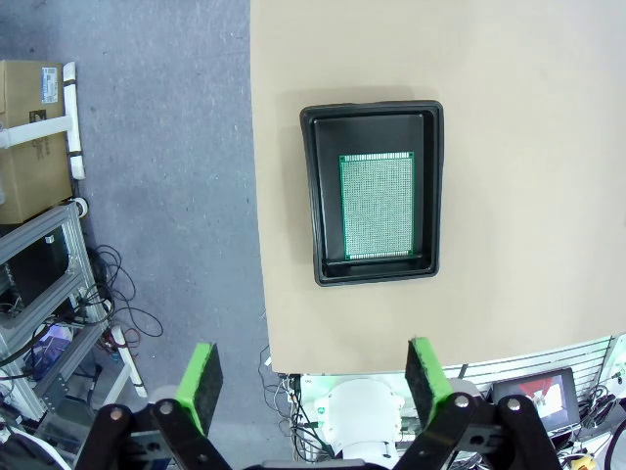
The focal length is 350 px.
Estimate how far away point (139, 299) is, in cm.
148.2
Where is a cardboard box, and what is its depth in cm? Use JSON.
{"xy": [37, 174], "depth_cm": 101.6}
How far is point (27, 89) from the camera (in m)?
0.88
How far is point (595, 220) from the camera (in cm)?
38.3
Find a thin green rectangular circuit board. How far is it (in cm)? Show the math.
Pixel: (377, 206)
Endpoints: (342, 207), (412, 203)
Span in the image = sqrt((412 - 342)**2 + (207 - 203)**2) = 70 px
True span ~ 7.7 cm
Depth = focal length * true span / span in the image = 350 * 7.7 / 70 = 38.5 cm
